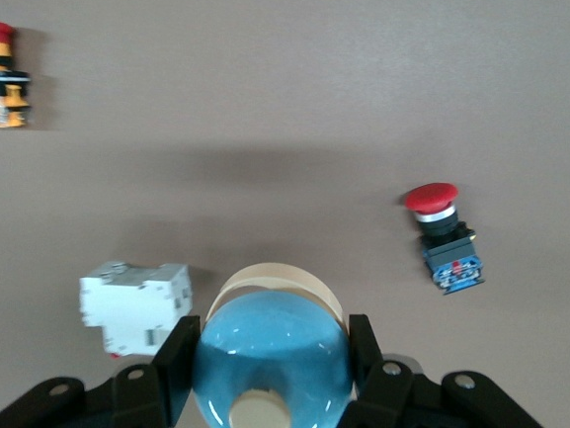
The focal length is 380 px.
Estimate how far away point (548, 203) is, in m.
0.29
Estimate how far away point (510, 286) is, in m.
0.31
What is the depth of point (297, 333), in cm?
12.5
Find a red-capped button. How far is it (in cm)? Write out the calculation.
Pixel: (433, 198)
Edge pixels: (406, 198), (453, 198)
Apparent size = 453 - 406 = 47 px
Physical size ≈ 3.4 cm
Distance from the camera = focal length * physical size / apparent size = 380 * 3.4 / 47 = 27.5 cm
